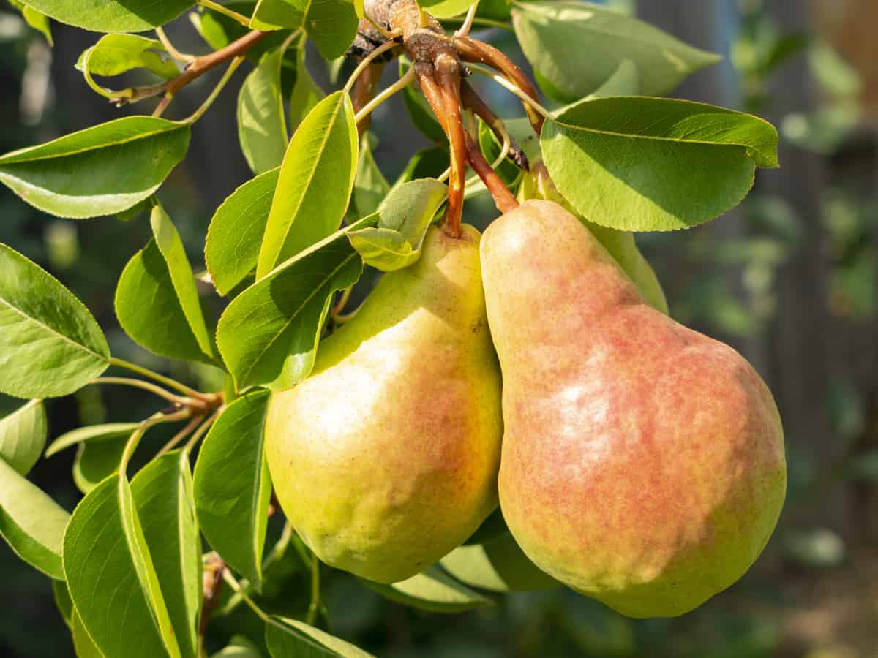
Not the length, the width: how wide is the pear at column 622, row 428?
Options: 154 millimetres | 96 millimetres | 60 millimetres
60 millimetres
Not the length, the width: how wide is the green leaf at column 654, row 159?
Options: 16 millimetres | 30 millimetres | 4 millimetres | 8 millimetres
30 millimetres
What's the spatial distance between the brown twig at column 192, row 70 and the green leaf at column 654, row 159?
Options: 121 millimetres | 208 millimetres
121 millimetres
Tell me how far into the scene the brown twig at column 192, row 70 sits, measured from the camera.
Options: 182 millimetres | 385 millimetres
385 millimetres
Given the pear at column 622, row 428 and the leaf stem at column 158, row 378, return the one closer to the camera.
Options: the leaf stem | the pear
the pear
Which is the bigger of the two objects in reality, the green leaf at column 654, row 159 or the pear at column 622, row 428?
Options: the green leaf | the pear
the pear
